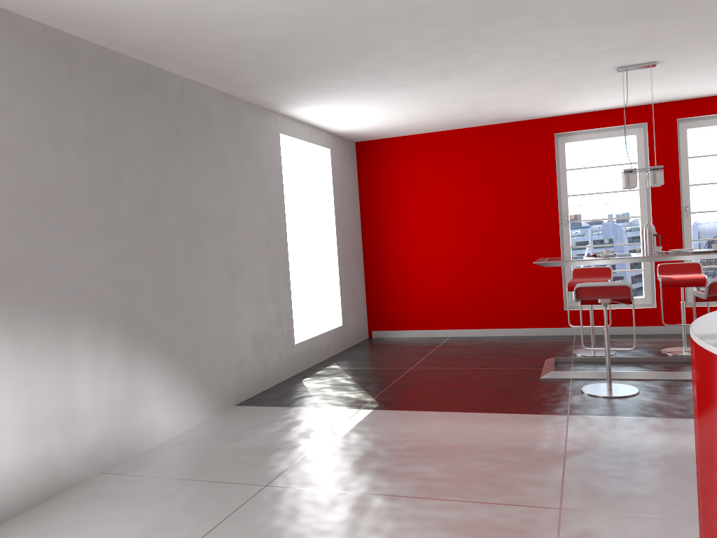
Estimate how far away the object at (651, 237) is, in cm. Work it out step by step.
Edges: (650, 222), (652, 255)
Real size ≈ 28.5 cm
Size in the image = sqrt((652 - 650)^2 + (255 - 222)^2) = 33 px
Focal length ≈ 620 px
Depth = focal length * real size / size in the image = 620 * 28.5 / 33 = 535.5 cm
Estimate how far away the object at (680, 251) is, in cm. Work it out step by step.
Edges: (662, 251), (694, 251)
Real size ≈ 27.0 cm
Size in the image = 694 - 662 = 32 px
Depth = focal length * real size / size in the image = 620 * 27.0 / 32 = 523.1 cm
